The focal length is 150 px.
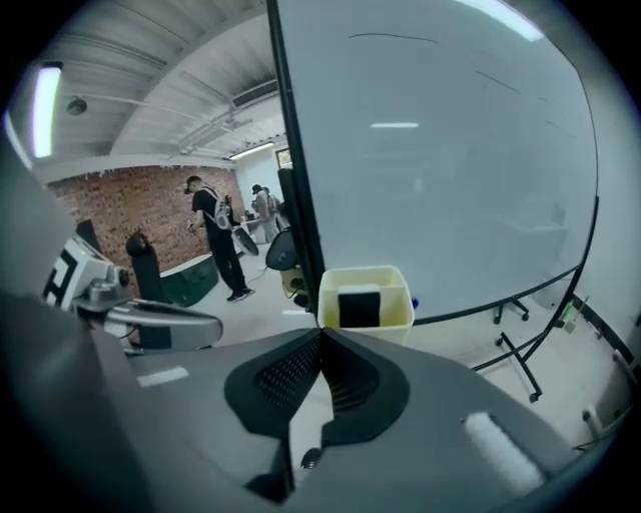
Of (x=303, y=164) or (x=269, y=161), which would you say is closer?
(x=303, y=164)

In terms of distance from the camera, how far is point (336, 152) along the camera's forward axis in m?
0.175

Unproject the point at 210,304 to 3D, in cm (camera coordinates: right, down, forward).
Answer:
(-175.5, 78.3, 201.7)

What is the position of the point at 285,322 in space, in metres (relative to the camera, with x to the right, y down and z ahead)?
(-0.363, 0.682, 1.431)

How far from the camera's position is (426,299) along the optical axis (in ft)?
0.828

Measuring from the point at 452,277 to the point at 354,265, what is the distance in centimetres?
18.8

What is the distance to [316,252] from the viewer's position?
238 millimetres

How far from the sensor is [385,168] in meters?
0.175

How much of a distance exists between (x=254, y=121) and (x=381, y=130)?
343.7 centimetres

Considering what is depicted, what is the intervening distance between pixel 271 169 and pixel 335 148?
4142 millimetres

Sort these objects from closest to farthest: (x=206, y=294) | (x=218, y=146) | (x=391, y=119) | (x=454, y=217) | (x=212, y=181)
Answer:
(x=391, y=119) < (x=454, y=217) < (x=206, y=294) < (x=218, y=146) < (x=212, y=181)

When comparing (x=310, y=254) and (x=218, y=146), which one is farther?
(x=218, y=146)

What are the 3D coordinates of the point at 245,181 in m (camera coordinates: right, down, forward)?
(-2.134, -2.042, 3.753)

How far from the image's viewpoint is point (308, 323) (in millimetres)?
1358

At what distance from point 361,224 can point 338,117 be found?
0.489ft

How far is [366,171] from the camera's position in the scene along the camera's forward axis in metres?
0.181

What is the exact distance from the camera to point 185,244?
275.2 centimetres

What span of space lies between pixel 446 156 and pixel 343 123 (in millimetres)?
148

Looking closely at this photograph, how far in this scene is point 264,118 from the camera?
2195mm

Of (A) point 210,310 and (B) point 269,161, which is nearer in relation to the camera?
(A) point 210,310

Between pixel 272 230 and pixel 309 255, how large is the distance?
3.356 metres

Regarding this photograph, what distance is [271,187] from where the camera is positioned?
368.3 cm

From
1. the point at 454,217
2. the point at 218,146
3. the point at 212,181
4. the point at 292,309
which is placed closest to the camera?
the point at 454,217
